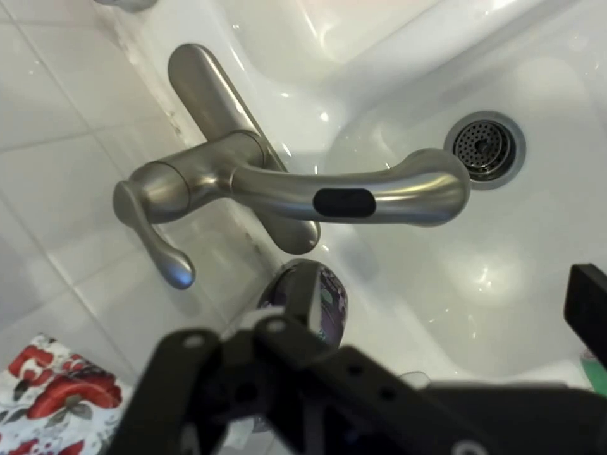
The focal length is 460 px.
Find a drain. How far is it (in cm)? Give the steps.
Pixel: (484, 138)
Opposite edges: (466, 117), (511, 178)
Size in the image = √((511 − 466)² + (178 − 117)²) = 76 px
True size ≈ 10.9 cm
Distance from the camera = focal length × true size ÷ size in the image = 460 × 10.9 ÷ 76 = 66.0 cm
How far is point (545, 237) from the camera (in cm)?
67.9
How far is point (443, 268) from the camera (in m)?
0.70
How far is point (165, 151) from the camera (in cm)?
49.8
